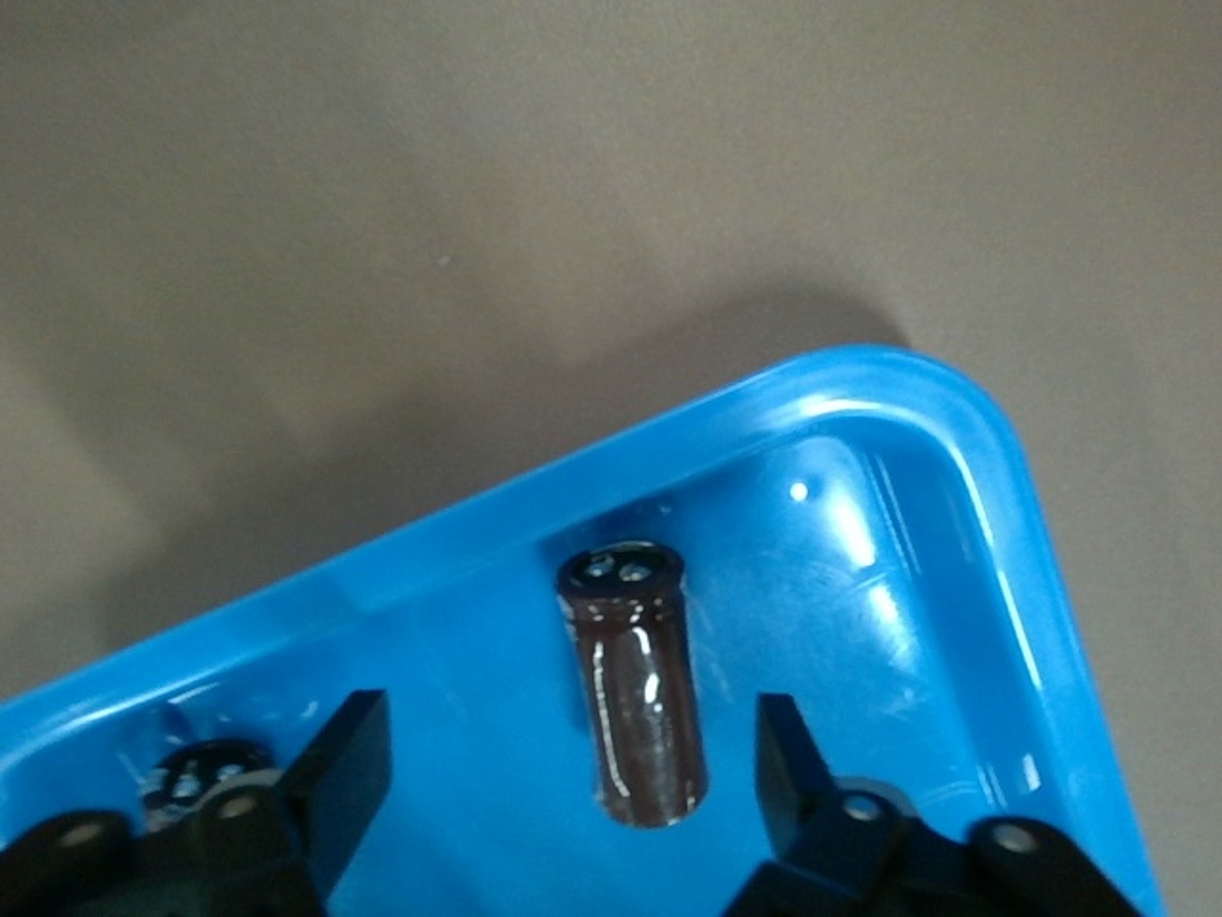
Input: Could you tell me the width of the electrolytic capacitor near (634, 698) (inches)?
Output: 1.0 in
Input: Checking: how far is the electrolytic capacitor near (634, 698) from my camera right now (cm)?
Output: It's about 16.4 cm away.
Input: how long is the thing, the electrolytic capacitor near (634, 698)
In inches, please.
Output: Roughly 2.7 in.
